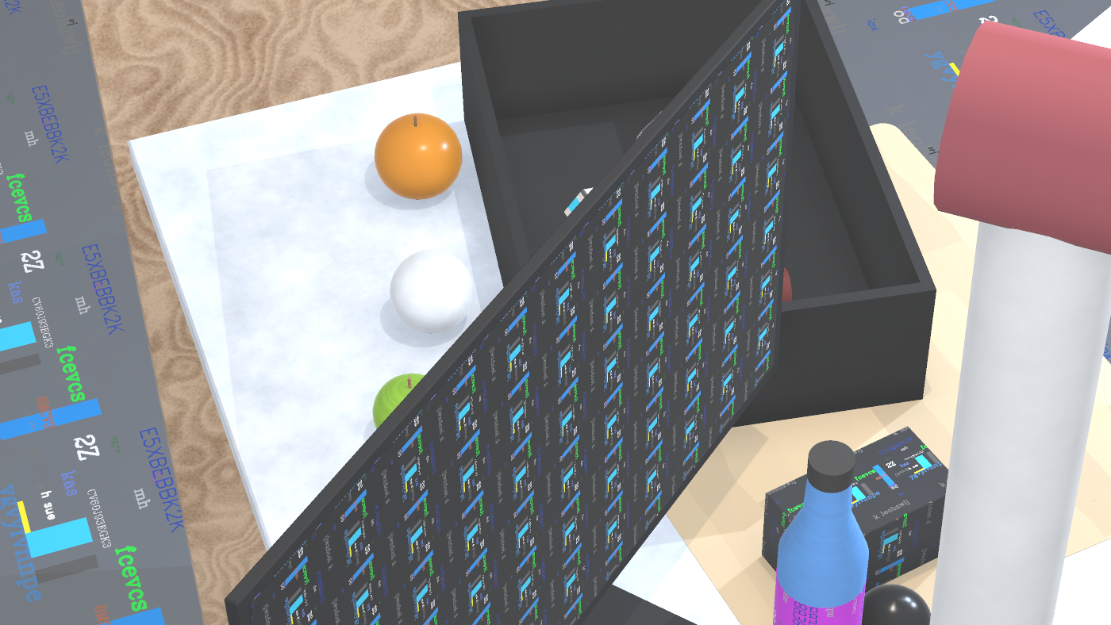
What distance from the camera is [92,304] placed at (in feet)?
10.728

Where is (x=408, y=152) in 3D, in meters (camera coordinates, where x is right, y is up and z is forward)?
(-0.122, 0.133, 2.041)

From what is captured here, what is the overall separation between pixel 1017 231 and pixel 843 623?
62.1 cm

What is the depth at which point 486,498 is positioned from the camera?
144.0 centimetres

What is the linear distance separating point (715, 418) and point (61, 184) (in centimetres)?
189.1

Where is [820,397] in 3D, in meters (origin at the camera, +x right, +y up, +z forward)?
(0.203, -0.066, 1.893)

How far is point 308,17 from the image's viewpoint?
7.213 feet

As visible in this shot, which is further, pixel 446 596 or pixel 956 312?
pixel 956 312

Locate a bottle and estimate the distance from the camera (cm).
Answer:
[823,547], 160.0 cm

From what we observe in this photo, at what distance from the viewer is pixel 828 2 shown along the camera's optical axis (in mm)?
3692

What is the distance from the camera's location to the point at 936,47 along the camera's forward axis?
11.853 ft

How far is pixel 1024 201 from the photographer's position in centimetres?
104.3

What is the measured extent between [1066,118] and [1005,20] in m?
2.689

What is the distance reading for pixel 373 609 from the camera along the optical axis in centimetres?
135.9

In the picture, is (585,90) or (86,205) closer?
(585,90)

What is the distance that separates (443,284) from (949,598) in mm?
720

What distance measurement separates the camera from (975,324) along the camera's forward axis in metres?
1.144

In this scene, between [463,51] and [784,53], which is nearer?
[784,53]
